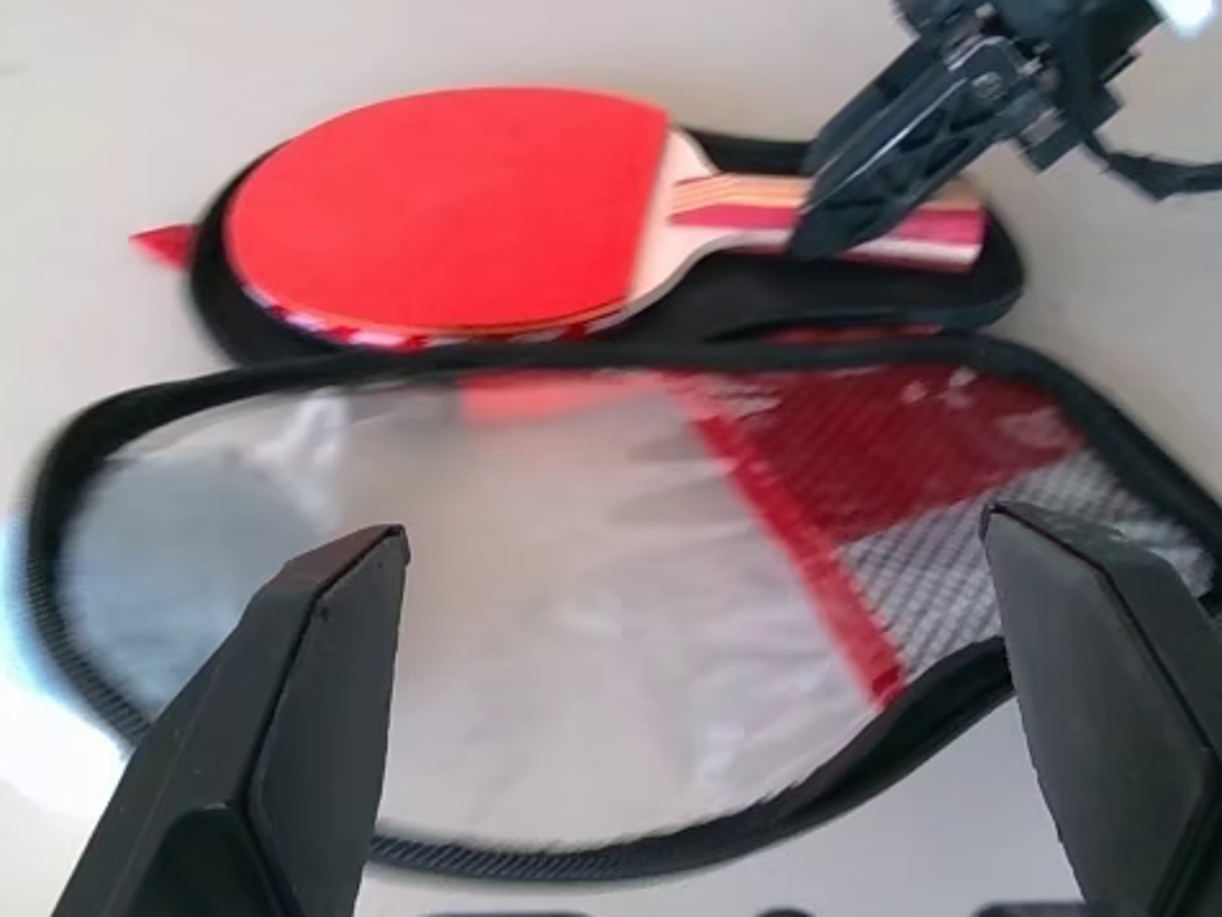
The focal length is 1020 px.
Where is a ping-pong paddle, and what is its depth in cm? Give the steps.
Position in the image: (442, 214)
Edges: (224, 230), (803, 194)
Size in the image = sqrt((803 - 224)**2 + (230 - 194)**2) = 580 px
Actual size ~ 18.8 cm
Depth = focal length * actual size / size in the image = 1020 * 18.8 / 580 = 33.1 cm
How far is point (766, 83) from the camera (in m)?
0.430
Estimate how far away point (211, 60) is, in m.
0.434
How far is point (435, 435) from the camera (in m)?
0.281
